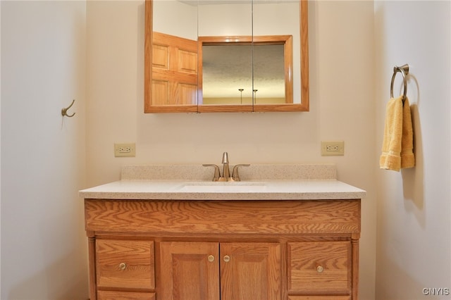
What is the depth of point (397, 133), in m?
1.155
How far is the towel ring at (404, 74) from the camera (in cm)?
121.4
